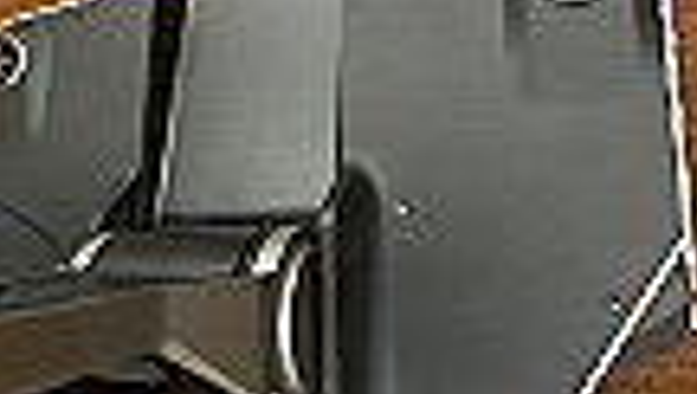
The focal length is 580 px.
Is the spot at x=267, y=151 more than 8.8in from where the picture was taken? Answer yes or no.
Yes.
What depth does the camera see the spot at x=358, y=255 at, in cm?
42.4cm.
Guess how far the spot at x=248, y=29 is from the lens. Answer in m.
0.547m.
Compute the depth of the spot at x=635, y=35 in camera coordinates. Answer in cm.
39.8cm.
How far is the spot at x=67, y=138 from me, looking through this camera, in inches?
21.8in.
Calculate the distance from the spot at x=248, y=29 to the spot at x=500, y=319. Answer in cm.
34.5cm.
